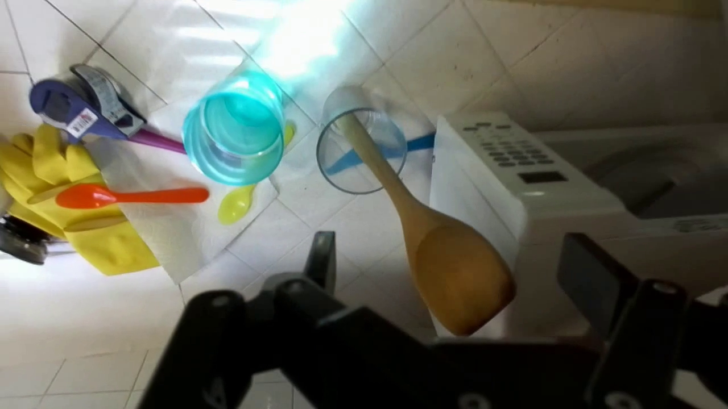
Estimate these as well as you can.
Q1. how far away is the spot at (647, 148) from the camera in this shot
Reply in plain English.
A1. The camera sees the spot at (647, 148) at a depth of 54.6 centimeters.

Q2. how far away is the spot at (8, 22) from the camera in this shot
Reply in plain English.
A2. The camera sees the spot at (8, 22) at a depth of 41.8 centimeters.

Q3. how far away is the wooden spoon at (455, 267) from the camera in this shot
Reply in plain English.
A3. The camera sees the wooden spoon at (455, 267) at a depth of 32.5 centimeters.

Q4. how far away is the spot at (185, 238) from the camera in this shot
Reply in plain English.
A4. The camera sees the spot at (185, 238) at a depth of 54.4 centimeters.

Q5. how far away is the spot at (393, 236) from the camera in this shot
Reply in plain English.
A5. The camera sees the spot at (393, 236) at a depth of 61.5 centimeters.

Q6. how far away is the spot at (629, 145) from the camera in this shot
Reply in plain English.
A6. The camera sees the spot at (629, 145) at a depth of 54.4 centimeters.

